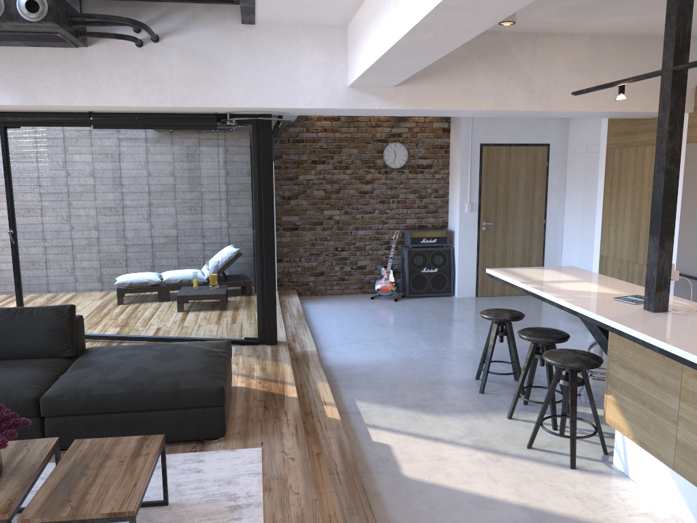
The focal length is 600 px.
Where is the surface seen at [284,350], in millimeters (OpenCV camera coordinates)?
(-570, 704, 5346)

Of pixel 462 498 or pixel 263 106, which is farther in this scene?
pixel 263 106

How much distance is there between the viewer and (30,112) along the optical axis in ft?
16.1

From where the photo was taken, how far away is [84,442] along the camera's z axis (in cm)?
274

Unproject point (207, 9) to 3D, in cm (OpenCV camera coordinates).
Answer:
(-105, -195, 450)

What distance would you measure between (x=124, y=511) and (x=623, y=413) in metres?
2.66

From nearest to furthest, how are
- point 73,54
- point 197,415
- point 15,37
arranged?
point 197,415 < point 15,37 < point 73,54

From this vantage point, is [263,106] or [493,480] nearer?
[493,480]

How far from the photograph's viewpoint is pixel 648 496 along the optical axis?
3.30 meters

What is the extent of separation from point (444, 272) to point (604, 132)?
2868 mm

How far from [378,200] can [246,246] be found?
3509mm

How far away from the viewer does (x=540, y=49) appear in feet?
16.2

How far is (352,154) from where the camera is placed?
8.42 m

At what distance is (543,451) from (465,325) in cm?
317

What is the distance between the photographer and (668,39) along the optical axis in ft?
11.3

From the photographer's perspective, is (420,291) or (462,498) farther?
(420,291)

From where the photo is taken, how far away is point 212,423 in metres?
3.49

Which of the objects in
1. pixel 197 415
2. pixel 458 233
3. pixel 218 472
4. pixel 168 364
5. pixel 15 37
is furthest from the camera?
pixel 458 233

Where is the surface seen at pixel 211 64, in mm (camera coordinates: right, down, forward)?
(-1038, -1562, 4568)

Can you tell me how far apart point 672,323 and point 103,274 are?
4718 mm

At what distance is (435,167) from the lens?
8623 mm

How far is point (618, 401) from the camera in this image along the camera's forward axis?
3446 mm

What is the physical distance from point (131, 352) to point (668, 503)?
3317 mm
